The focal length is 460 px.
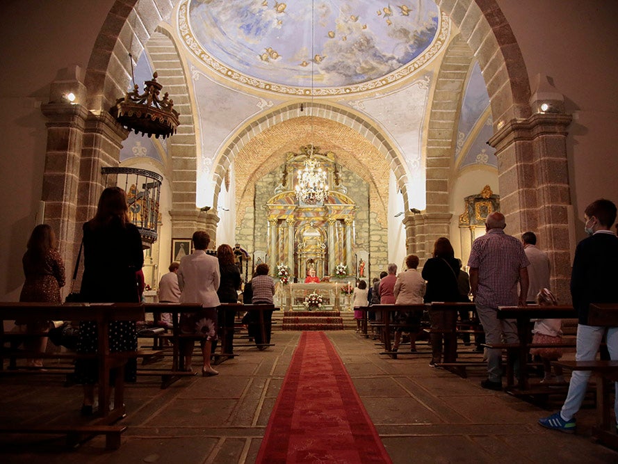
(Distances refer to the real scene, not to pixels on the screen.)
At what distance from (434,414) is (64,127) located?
5597mm

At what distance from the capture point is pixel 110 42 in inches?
255

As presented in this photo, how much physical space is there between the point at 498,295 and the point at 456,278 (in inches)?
60.4

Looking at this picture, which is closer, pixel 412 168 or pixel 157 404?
pixel 157 404

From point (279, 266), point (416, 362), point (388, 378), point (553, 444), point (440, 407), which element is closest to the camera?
point (553, 444)

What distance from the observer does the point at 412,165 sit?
13.7 metres

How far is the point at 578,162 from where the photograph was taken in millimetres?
6150

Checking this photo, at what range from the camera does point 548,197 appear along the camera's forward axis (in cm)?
598

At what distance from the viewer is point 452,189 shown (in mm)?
13475

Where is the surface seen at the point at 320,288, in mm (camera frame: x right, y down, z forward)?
(390, 1945, 16011)

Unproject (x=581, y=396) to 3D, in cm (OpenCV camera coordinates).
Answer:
(153, 92, 257)

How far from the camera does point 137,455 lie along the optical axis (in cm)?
229

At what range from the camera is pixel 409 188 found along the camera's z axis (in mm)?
13676

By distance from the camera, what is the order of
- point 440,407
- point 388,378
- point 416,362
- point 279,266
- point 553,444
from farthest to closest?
point 279,266 → point 416,362 → point 388,378 → point 440,407 → point 553,444

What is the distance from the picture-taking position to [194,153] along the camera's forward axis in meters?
13.1

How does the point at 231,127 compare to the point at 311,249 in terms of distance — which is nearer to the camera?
the point at 231,127

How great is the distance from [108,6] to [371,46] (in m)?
7.83

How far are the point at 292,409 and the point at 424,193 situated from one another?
36.4 feet

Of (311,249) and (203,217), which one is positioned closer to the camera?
(203,217)

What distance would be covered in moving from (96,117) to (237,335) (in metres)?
5.85

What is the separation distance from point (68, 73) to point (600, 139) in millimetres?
7208

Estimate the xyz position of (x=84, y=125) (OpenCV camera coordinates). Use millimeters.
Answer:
(-2970, -1409, 6208)

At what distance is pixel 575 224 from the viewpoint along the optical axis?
19.5 feet
